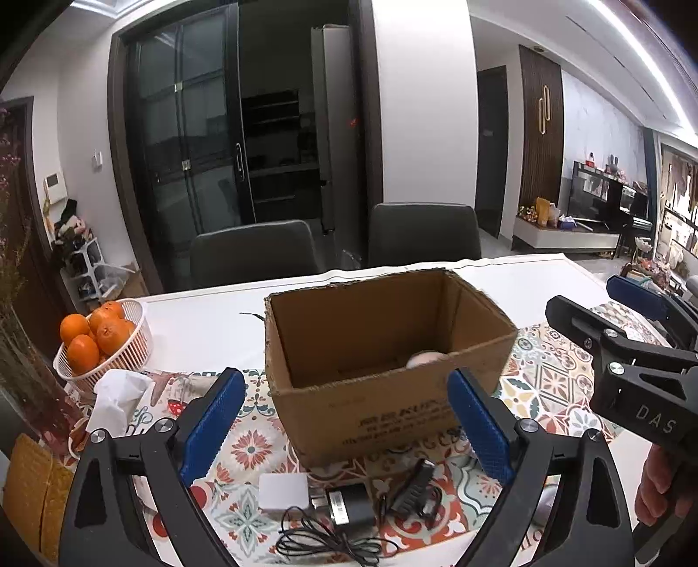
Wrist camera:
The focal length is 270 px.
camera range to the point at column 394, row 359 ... 38.5 cm
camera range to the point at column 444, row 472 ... 24.4 cm
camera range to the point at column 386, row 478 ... 24.7 cm
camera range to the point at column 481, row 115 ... 245.3 cm
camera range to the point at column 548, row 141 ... 184.7 cm
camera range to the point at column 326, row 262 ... 187.7 cm
